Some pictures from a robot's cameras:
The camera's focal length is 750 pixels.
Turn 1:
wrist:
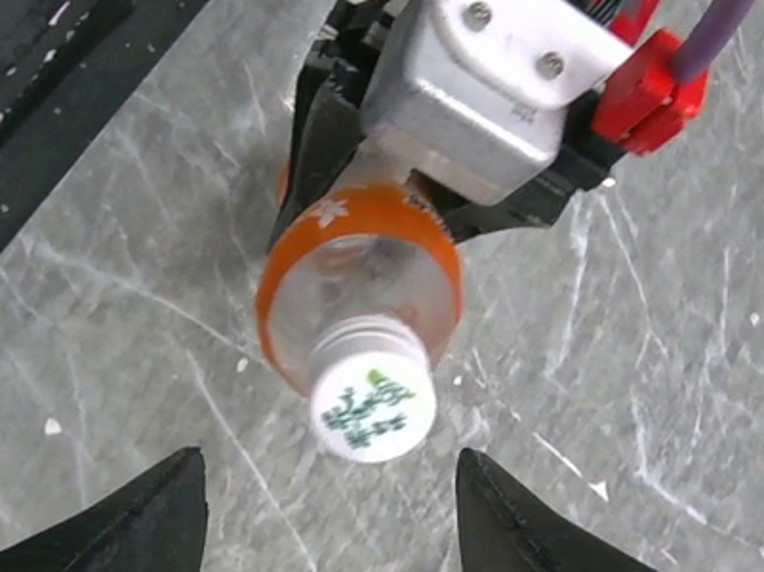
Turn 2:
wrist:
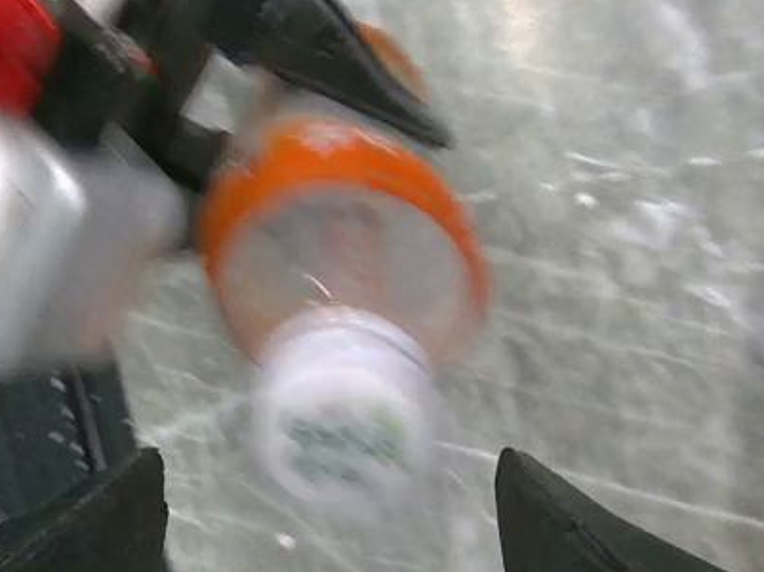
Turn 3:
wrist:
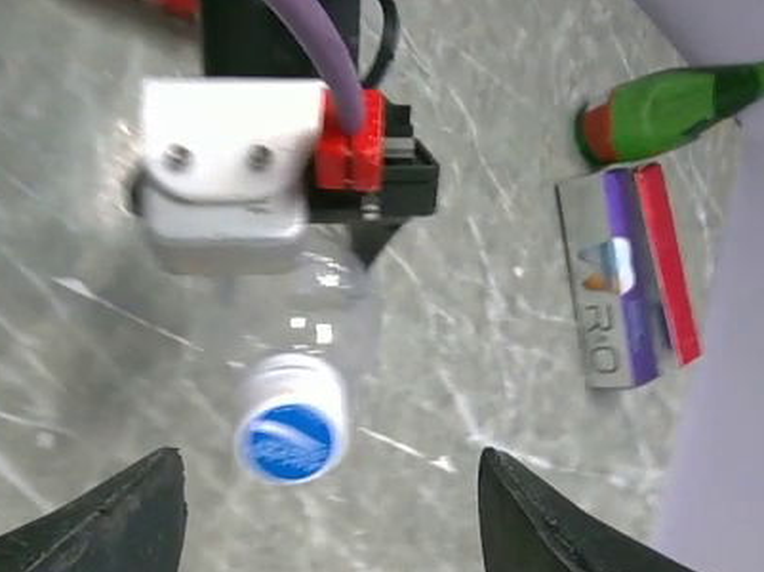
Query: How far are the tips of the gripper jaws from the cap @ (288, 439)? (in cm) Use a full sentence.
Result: The distance separating the cap @ (288, 439) from the fingertips is 5.5 centimetres.
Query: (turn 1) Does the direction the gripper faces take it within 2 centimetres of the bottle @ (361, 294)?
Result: Yes.
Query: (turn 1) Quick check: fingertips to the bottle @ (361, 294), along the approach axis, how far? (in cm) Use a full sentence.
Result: Along the tool axis, the bottle @ (361, 294) sits beyond the tool tip by 5.7 centimetres.
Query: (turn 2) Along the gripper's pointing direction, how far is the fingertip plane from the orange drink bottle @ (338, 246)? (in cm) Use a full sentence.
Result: Moving straight along its axis, the tool tip reaches the level of the orange drink bottle @ (338, 246) after 3.3 centimetres.
